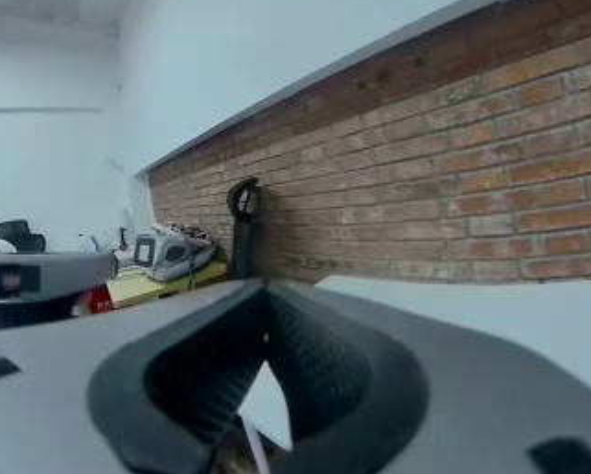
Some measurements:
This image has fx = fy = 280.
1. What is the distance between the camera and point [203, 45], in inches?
~41.1 inches
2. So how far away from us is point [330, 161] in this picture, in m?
~0.934 meters
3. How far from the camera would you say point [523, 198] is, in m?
~0.576 meters
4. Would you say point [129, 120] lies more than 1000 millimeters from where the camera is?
yes
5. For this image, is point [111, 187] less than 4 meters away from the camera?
yes
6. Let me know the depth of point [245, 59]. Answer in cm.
~88.1 centimeters
